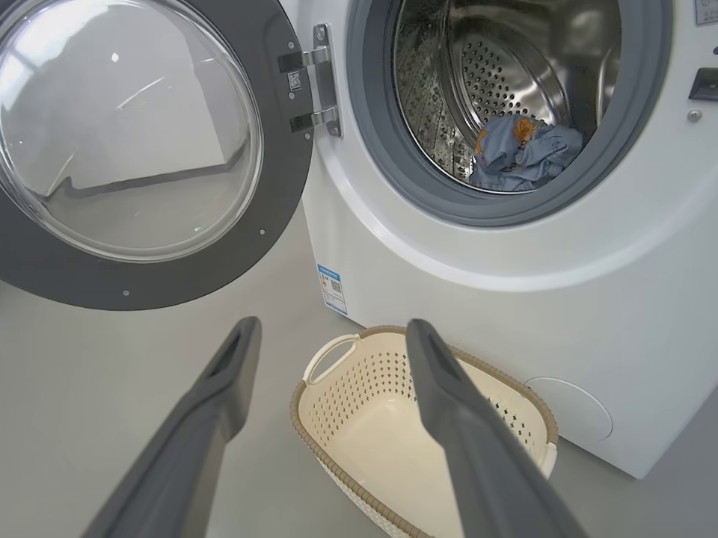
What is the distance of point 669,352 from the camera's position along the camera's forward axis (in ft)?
1.161

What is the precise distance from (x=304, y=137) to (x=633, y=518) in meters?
0.603

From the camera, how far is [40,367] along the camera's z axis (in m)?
0.709

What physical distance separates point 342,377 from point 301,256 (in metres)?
0.532

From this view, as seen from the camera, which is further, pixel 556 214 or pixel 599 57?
pixel 599 57

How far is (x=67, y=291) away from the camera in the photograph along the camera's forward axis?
399 millimetres

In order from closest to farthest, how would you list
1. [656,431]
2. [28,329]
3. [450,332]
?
1. [656,431]
2. [450,332]
3. [28,329]

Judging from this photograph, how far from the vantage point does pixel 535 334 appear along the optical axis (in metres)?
0.446

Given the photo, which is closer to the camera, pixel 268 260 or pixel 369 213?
pixel 369 213

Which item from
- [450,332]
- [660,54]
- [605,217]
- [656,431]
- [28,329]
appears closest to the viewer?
[660,54]

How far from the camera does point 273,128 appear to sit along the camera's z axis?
1.458 feet

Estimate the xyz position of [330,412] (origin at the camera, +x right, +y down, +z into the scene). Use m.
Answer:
(-0.040, 0.202, 0.518)

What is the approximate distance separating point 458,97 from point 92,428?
87.9 centimetres

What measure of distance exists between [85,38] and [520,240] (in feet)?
1.565

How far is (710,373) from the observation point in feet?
1.105

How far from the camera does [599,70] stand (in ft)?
1.876

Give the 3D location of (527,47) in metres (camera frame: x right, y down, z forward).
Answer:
(0.271, -0.357, 0.609)

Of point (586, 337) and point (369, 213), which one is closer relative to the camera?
point (586, 337)

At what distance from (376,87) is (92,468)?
699mm

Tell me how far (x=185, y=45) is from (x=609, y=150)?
401 millimetres

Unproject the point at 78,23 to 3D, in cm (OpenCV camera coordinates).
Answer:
(-25.1, -22.2, 29.7)

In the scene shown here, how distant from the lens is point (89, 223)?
370 mm

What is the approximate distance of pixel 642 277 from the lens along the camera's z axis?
1.114 feet
